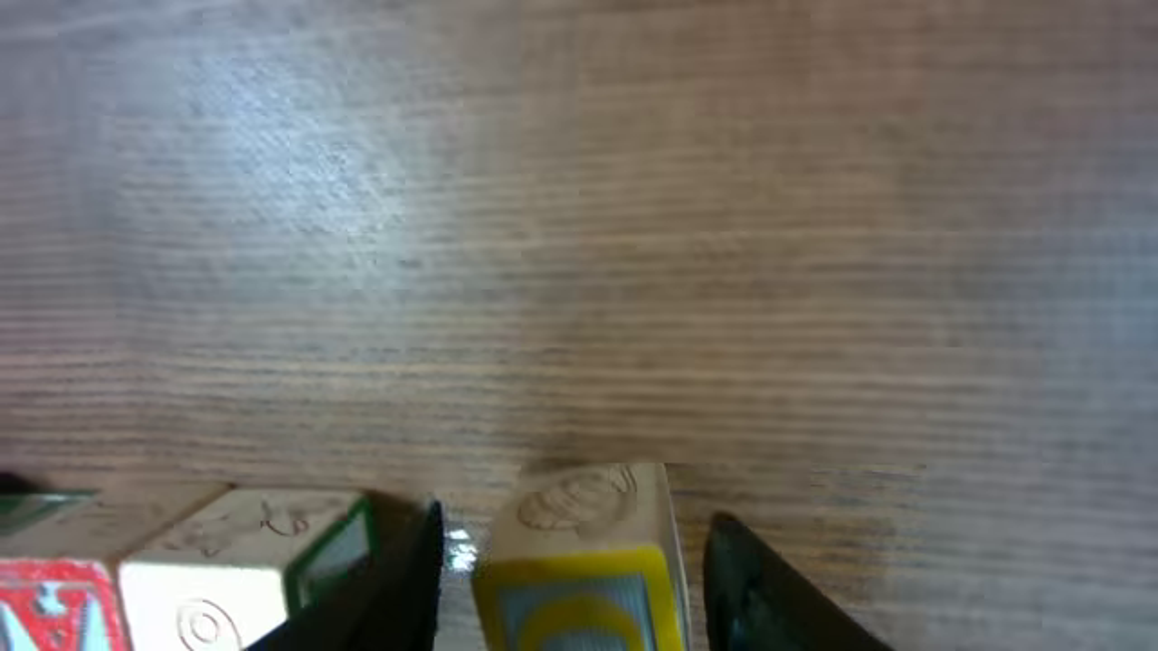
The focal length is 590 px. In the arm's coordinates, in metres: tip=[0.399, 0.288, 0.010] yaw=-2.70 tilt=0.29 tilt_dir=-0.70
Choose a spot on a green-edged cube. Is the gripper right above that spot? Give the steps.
Green-edged cube: at (254, 561)
Where the gripper would land: (572, 538)
Gap right in the picture: about -0.050 m
Gap up in the picture: about -0.003 m
Picture right, in the arm's axes = (cos(yaw), sin(yaw)) = (cos(-2.70), sin(-2.70)) = (-0.904, -0.427)
Picture up, in the arm's axes = (-sin(yaw), cos(yaw)) = (0.427, -0.904)
Move = gap right * picture right + gap up * picture up = -0.050 * (-0.904, -0.427) + (-0.003) * (0.427, -0.904) = (0.044, 0.024) m
Goal = tip + move = (0.399, 0.288) + (0.044, 0.024) = (0.443, 0.312) m
Length of the move = sqrt(0.044^2 + 0.024^2) = 0.050 m
Lined up (within 0.02 m)? 0.050 >= 0.02, so no
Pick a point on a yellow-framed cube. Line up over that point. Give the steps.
Yellow-framed cube: at (579, 561)
Where the gripper would land: (572, 538)
Gap right in the picture: about 0.003 m
Gap up in the picture: about 0.009 m (measured in the arm's xy plane; from this camera angle, the point appears below the landing spot)
Picture right, in the arm's axes = (cos(yaw), sin(yaw)) = (cos(-2.70), sin(-2.70)) = (-0.904, -0.427)
Picture up, in the arm's axes = (-sin(yaw), cos(yaw)) = (0.427, -0.904)
Move = gap right * picture right + gap up * picture up = 0.003 * (-0.904, -0.427) + 0.009 * (0.427, -0.904) = (0.001, -0.009) m
Goal = tip + move = (0.399, 0.288) + (0.001, -0.009) = (0.400, 0.279) m
Length of the move = sqrt(0.001^2 + (-0.009)^2) = 0.009 m
Lined up already (within 0.02 m)? 0.009 < 0.02, so yes
